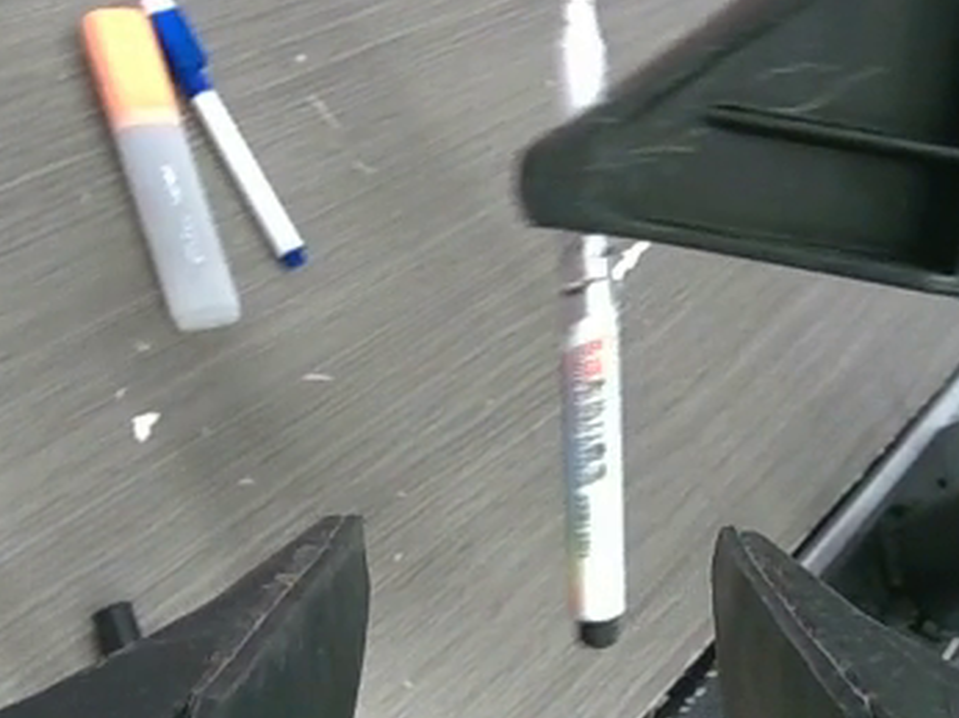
Does `assert z(the blue-ended pen @ column 184, row 56) <= z(the white pen @ column 586, row 264)` pass, with z the distance along the camera's optical axis?
Answer:
no
In 'from the camera, the blue-ended pen @ column 184, row 56 is on the ___ of the white pen @ column 586, row 264', which option is incorrect, left or right?
Answer:
right
Suppose a toss meant for the white pen @ column 586, row 264 hit the blue-ended pen @ column 184, row 56 instead. Did it go wide to the left or right of the target, as seen by the camera?
Answer:
left
Which of the blue-ended pen @ column 184, row 56 or the white pen @ column 586, row 264 could the wrist camera touch with a shorter straight move?
Answer:
the white pen
